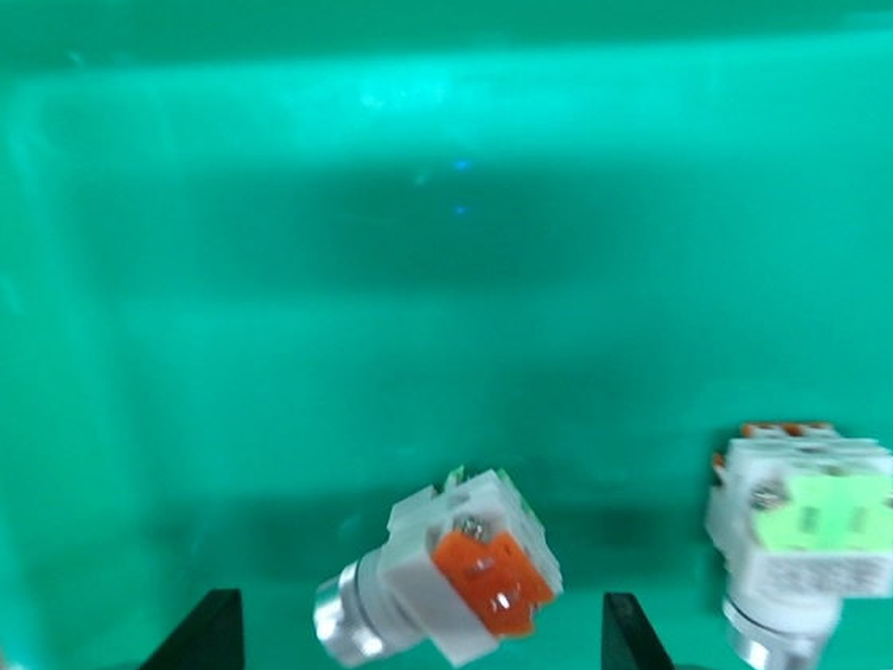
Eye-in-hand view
For the fingertips to meet the green-block button seen at x=811, y=543, what sideways, vertical and forward/back shift is required?
A. 9 cm right, 2 cm down and 2 cm back
B. 9 cm left, 2 cm up and 2 cm back
C. 9 cm right, 2 cm up and 2 cm back
D. 9 cm left, 2 cm down and 2 cm back
Answer:
C.
What's the straight-line gap from fingertip to the orange-block button seen at x=444, y=576?
A. 2 cm
B. 4 cm
Answer:
A.
